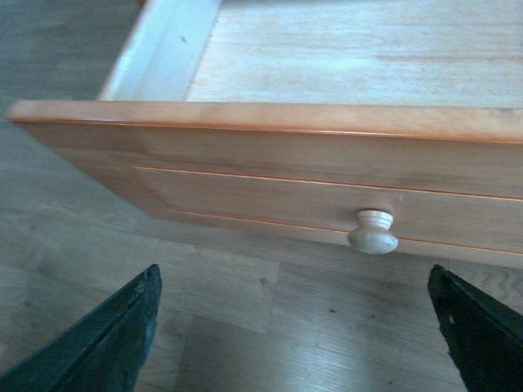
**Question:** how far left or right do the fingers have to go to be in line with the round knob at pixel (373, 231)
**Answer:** Roughly 1.9 in to the right.

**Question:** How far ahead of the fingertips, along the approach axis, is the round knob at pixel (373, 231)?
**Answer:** 2.3 in forward.

